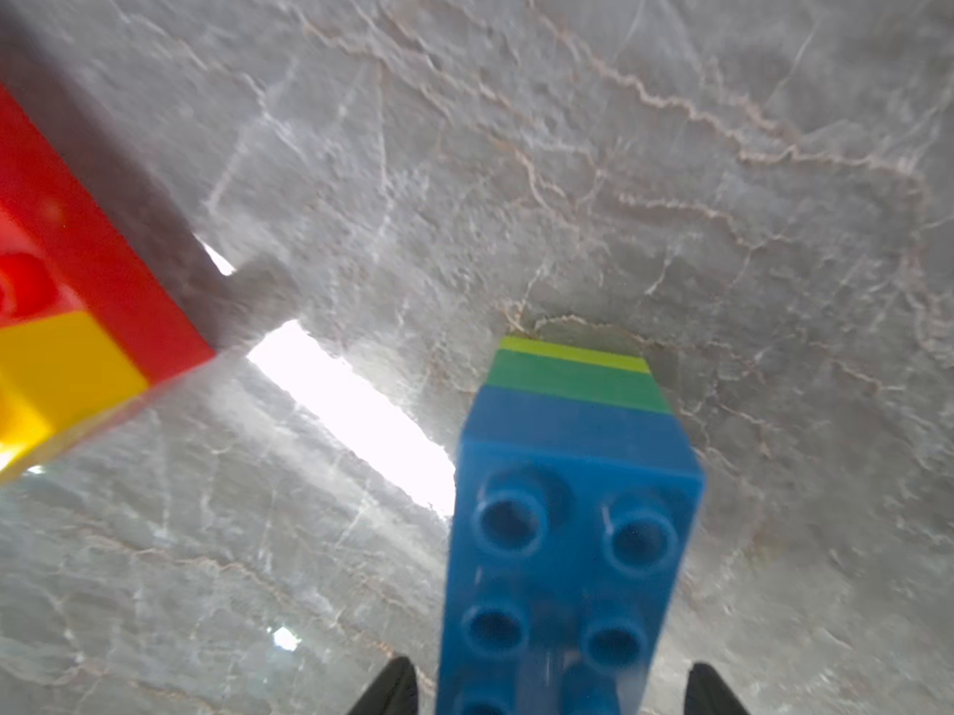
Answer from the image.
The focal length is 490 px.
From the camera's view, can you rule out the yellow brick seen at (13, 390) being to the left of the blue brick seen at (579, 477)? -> No.
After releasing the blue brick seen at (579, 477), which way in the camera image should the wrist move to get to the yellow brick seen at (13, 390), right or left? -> Left.
